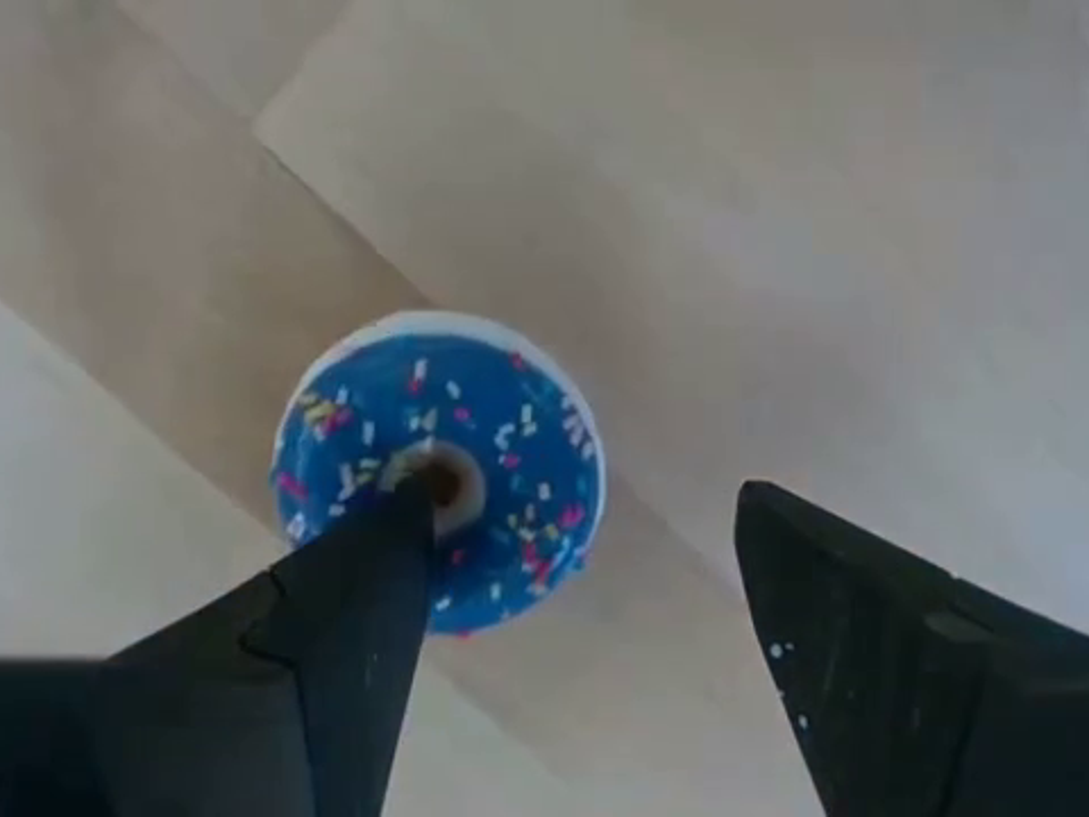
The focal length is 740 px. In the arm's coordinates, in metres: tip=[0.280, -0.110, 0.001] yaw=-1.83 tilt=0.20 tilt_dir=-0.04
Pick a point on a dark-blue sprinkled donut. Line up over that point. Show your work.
Dark-blue sprinkled donut: at (439, 468)
Going straight down, the gripper lands at: (593, 527)
Offset right in the picture ~ -0.021 m
Offset up in the picture ~ 0.010 m
Picture right, in the arm's axes = (cos(yaw), sin(yaw)) = (cos(-1.83), sin(-1.83)) = (-0.256, -0.967)
Picture up, in the arm's axes = (-sin(yaw), cos(yaw)) = (0.967, -0.256)
Move = offset right * picture right + offset up * picture up = -0.021 * (-0.256, -0.967) + 0.010 * (0.967, -0.256) = (0.015, 0.018) m
Goal = tip + move = (0.280, -0.110) + (0.015, 0.018) = (0.295, -0.092) m
Length of the move = sqrt(0.015**2 + 0.018**2) = 0.023 m
Lined up before the move (within 0.02 m)? 0.023 >= 0.02, so no
